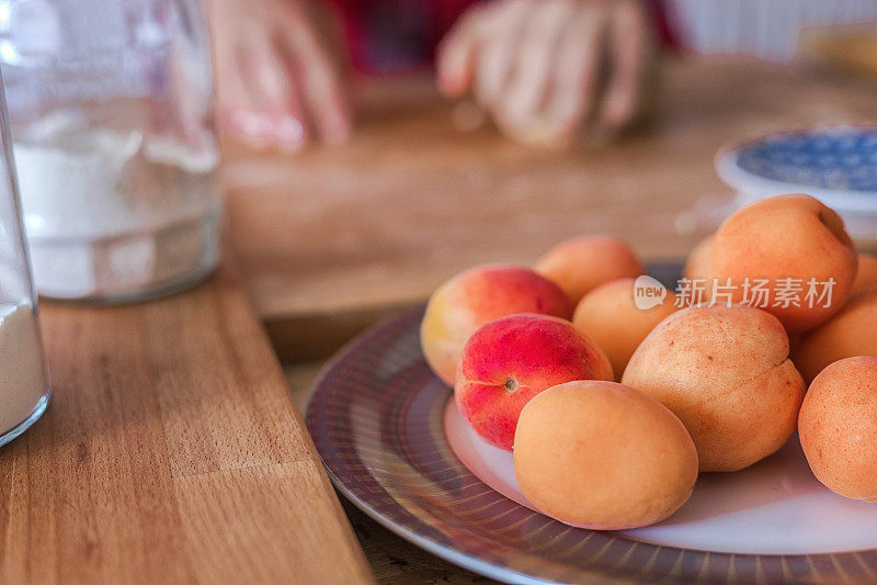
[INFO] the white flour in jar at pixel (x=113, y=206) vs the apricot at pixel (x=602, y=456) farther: the white flour in jar
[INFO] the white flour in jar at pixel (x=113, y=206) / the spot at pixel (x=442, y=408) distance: 185 millimetres
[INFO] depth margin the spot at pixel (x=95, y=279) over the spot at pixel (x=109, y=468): 145 millimetres
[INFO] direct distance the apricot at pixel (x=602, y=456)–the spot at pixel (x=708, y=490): 58 millimetres
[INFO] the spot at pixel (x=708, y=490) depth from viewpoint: 429 millimetres
